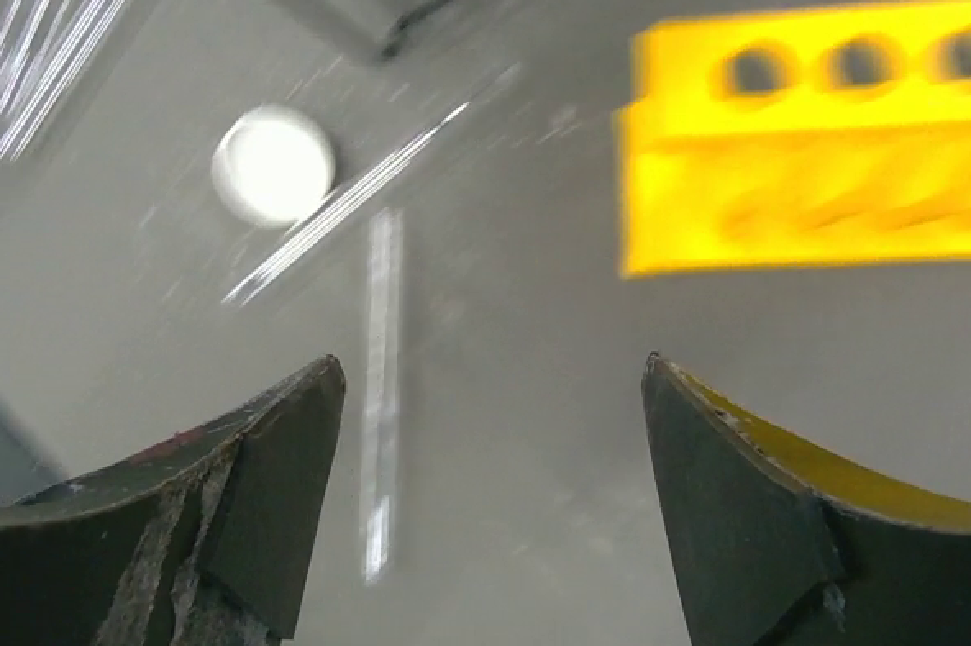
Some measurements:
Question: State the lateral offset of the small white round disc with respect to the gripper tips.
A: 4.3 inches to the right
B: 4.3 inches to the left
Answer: B

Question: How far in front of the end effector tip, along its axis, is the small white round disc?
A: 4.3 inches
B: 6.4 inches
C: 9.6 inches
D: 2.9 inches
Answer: B

